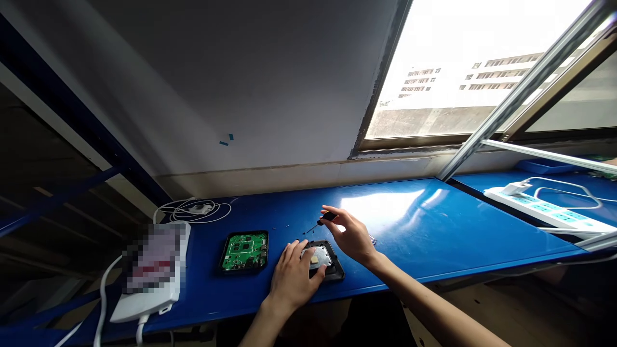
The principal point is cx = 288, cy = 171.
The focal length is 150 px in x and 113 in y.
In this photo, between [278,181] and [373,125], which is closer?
[278,181]

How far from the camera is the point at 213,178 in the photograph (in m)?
0.57

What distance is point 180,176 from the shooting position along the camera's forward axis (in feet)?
1.83

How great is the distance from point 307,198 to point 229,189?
0.31 m

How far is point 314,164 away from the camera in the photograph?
59.1cm

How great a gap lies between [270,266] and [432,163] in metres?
0.85

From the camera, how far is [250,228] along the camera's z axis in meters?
0.44

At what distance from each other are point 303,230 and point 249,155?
1.175 feet

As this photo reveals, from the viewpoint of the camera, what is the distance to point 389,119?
2.08 meters

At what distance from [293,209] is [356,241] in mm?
275

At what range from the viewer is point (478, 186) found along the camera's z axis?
0.64 m

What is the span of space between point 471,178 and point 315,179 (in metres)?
0.72

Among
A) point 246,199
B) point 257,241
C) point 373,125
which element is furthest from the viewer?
point 373,125

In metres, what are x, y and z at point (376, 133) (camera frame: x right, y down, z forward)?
(1.332, -0.765, 2.297)

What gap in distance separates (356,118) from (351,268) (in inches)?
21.07

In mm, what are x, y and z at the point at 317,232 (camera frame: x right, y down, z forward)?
(82, 227, 428)

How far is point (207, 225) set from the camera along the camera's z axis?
457mm

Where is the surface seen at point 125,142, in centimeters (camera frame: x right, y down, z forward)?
(-49.2, -11.8, 45.8)

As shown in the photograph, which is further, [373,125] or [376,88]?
[373,125]

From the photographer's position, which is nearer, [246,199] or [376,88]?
[376,88]

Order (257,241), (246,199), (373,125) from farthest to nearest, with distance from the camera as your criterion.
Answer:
(373,125)
(246,199)
(257,241)

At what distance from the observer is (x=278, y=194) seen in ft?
2.07

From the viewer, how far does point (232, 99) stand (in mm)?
398
